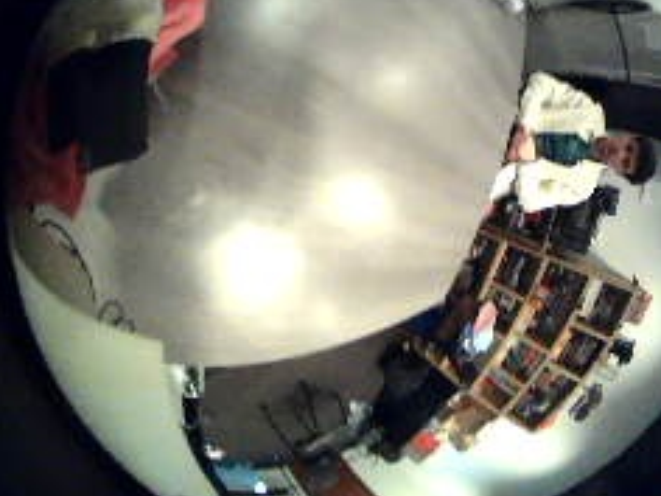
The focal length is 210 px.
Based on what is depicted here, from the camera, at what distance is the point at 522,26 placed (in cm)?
17.4

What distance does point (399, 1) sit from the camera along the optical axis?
0.124 metres

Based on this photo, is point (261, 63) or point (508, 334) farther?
point (508, 334)

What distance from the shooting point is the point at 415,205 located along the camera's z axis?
0.274 m

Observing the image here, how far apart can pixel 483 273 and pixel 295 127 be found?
216.8 cm

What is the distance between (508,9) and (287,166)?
60.7 cm

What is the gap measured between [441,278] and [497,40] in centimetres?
50.7

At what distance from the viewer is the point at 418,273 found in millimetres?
344

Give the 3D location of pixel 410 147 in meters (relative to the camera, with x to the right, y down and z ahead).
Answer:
(0.097, -0.123, 0.227)

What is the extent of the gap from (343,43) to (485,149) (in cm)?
32.3

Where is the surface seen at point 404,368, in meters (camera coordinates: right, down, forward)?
(0.595, 1.126, 1.774)

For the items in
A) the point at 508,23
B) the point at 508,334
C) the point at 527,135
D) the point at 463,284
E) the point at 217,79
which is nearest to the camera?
the point at 217,79

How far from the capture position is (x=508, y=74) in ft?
0.753

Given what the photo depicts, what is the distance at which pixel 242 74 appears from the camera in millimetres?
135

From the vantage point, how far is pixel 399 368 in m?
1.783

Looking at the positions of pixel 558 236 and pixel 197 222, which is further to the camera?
pixel 558 236

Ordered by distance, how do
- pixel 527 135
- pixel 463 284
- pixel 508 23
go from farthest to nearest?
pixel 463 284, pixel 527 135, pixel 508 23

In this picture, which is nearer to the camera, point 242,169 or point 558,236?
point 242,169

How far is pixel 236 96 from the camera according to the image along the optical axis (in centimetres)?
14.3

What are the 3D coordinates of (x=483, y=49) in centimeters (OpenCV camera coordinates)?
(25.0, -33.1, 18.5)

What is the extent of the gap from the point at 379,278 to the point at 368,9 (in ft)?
1.132

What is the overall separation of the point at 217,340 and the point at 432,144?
376 millimetres

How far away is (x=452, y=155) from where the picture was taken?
0.855ft
